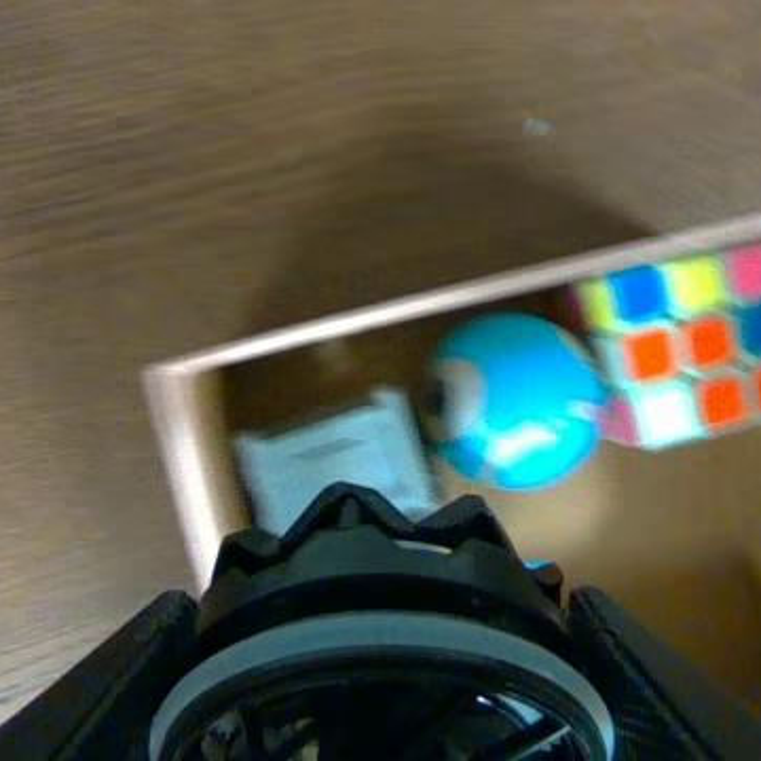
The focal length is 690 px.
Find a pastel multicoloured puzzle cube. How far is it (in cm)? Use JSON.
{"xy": [685, 318], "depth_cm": 21.3}
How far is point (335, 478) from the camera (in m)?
0.202
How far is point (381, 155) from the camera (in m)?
0.260
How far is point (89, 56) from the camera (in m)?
0.251
